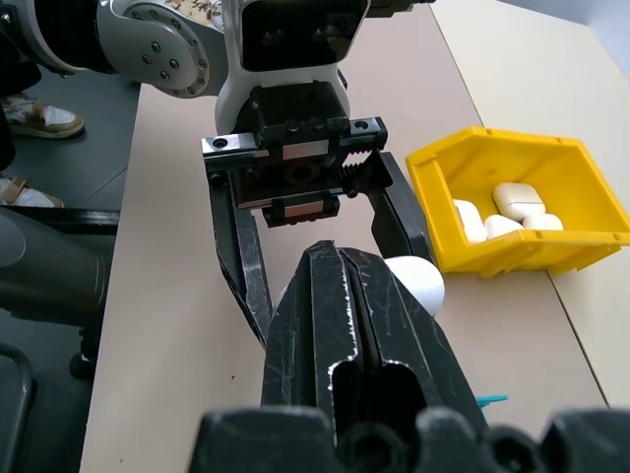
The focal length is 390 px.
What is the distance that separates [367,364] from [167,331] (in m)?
0.226

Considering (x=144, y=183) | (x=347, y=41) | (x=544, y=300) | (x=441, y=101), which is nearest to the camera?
(x=347, y=41)

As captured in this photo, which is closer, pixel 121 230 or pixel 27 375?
pixel 121 230

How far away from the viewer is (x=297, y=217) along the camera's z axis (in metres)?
0.183

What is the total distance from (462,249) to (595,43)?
0.680 metres

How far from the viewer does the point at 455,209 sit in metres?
0.331

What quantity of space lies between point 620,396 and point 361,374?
15.81 inches

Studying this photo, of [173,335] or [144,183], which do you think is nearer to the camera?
[173,335]

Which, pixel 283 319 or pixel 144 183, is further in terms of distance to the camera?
pixel 144 183

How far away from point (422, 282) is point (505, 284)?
0.284 m

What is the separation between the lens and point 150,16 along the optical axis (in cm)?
20.7

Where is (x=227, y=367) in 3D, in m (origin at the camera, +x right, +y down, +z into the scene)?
(-0.054, 0.087, 0.258)

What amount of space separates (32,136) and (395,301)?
1263 millimetres

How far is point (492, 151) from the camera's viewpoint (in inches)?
13.54

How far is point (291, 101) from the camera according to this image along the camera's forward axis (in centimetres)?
15.2

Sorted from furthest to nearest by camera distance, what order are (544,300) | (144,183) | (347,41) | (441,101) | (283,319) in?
(441,101) → (544,300) → (144,183) → (347,41) → (283,319)

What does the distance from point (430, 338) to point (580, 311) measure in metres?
0.393

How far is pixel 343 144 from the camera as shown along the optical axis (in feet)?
0.510

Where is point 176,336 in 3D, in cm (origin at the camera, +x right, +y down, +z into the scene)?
(-8.8, 6.7, 25.8)

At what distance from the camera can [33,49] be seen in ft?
0.775

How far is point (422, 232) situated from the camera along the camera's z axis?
0.468 ft

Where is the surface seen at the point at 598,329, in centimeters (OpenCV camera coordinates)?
(27.4, 8.9, 36.5)

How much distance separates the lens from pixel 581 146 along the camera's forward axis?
374 mm
